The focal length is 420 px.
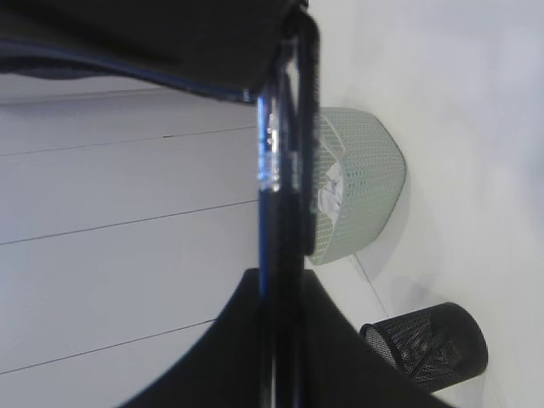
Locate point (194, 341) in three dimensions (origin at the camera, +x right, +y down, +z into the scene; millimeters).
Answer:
(-206, 400, 1111)

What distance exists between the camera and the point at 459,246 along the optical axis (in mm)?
436

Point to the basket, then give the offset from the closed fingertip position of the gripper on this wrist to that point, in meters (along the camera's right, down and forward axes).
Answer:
(361, 182), offset (0.099, -0.040, 0.352)

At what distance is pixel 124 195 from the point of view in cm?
138.6

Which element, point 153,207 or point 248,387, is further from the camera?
point 153,207

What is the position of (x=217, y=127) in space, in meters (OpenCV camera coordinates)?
(-0.218, -0.247, 1.659)

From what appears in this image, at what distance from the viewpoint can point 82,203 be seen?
1349mm

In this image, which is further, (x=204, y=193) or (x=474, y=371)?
(x=204, y=193)

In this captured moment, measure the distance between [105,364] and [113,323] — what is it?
104 millimetres

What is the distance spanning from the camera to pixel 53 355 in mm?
1056

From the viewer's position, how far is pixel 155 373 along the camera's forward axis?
1.052 meters

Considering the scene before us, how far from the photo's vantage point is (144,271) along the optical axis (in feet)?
4.005

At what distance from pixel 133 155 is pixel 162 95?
36.8 centimetres

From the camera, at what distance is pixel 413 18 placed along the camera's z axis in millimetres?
444

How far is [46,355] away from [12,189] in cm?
58.0

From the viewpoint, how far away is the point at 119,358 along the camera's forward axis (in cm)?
106.6

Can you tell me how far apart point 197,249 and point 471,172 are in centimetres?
100.1

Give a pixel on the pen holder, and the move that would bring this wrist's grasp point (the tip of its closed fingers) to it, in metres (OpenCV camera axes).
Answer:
(433,344), offset (0.160, 0.124, 0.304)

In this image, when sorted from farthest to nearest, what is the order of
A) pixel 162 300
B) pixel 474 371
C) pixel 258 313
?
pixel 162 300
pixel 474 371
pixel 258 313
